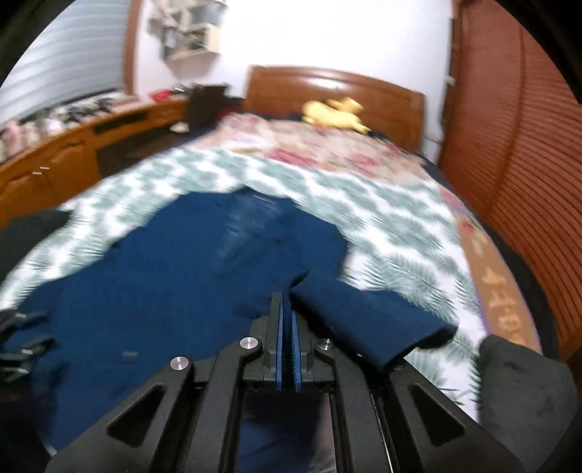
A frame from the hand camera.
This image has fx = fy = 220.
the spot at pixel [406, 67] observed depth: 119.6 centimetres
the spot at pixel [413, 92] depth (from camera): 127.9 centimetres
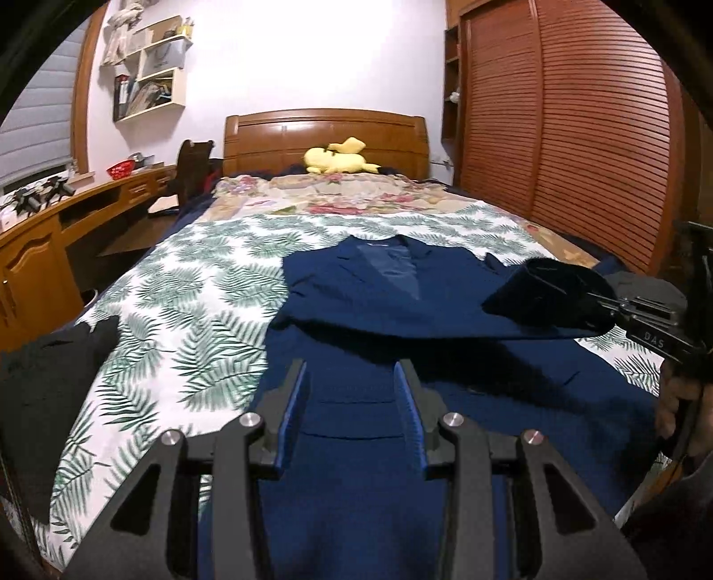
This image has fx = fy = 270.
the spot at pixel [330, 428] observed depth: 22.9 centimetres
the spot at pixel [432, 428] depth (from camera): 7.1 centimetres
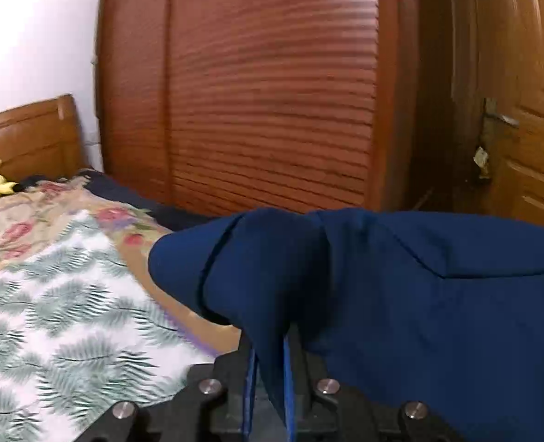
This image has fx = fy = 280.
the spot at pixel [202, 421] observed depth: 5.6 centimetres
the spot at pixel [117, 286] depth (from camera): 48.5 centimetres
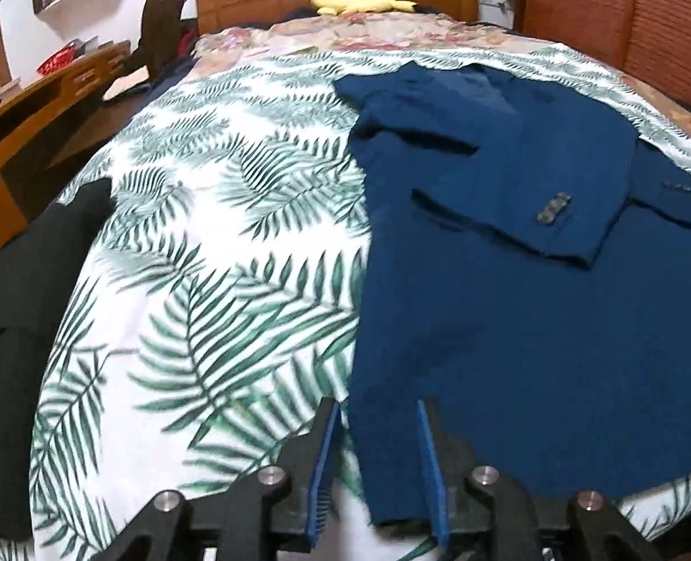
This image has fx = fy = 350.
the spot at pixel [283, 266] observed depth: 21.8 centimetres
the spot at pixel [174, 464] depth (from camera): 11.8 centimetres
